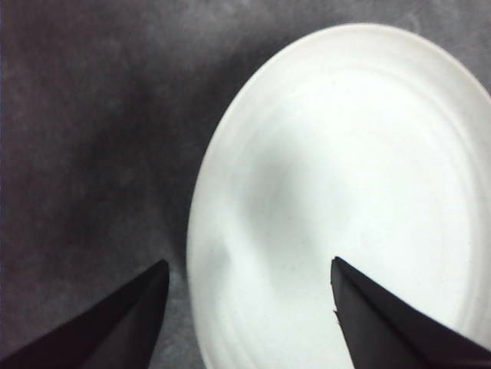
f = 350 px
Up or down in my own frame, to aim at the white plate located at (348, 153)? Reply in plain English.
To point right at the white plate, the image-frame shift for the gripper is up.
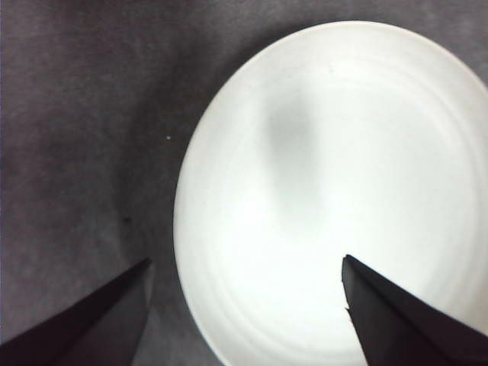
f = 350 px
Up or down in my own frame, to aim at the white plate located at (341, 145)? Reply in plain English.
To point right at the white plate, the image-frame shift for the gripper is up.
